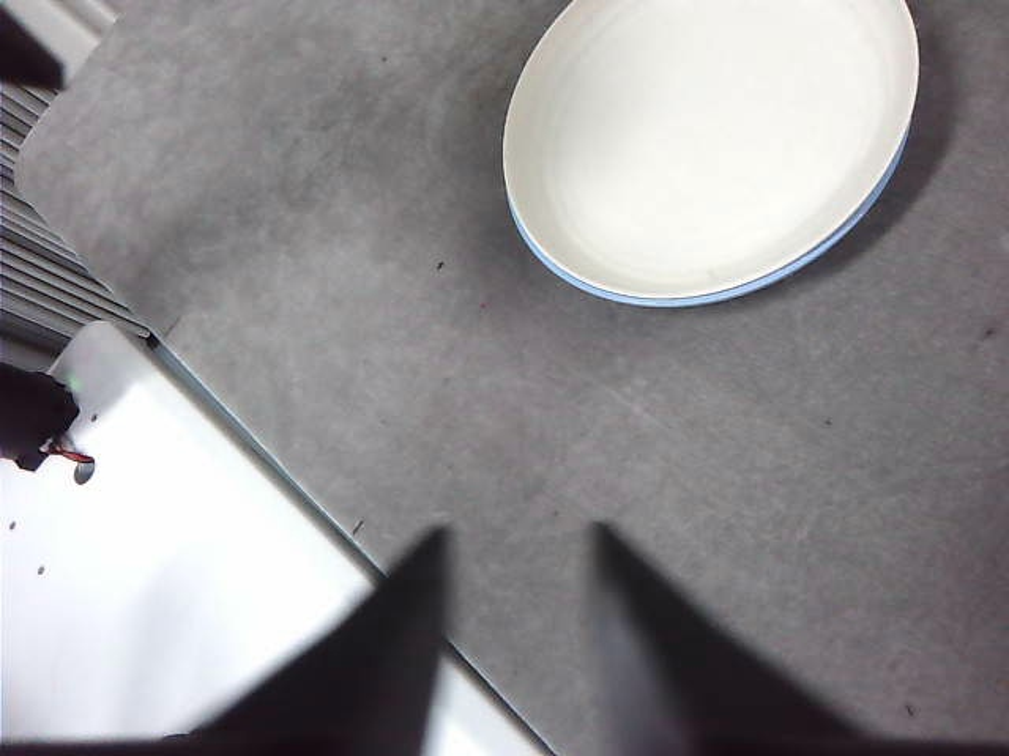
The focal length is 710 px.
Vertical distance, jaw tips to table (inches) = 8.3
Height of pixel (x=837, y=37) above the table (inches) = 0.6
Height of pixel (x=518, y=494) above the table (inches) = 0.0
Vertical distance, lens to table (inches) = 12.9
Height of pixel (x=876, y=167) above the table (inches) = 1.0
